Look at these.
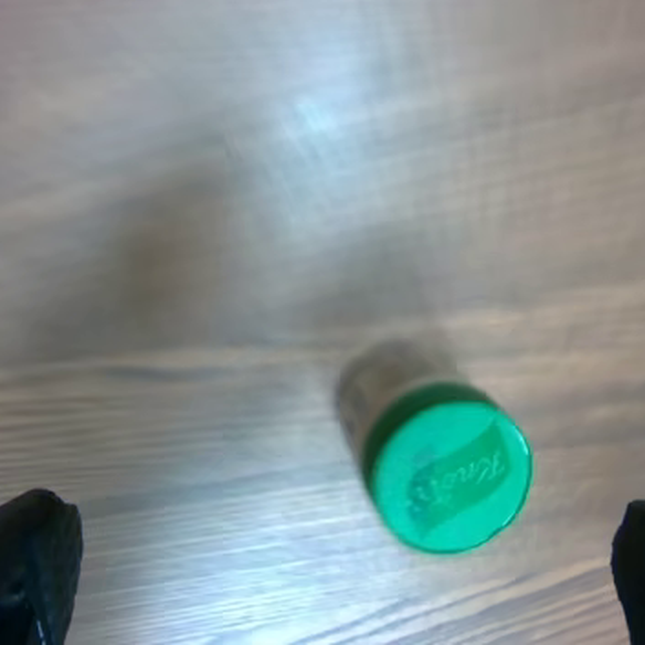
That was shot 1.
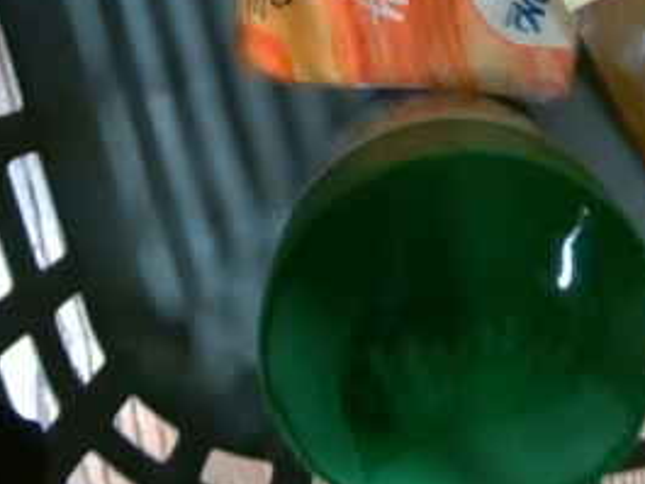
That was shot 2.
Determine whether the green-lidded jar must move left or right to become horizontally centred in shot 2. left
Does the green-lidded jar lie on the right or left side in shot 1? right
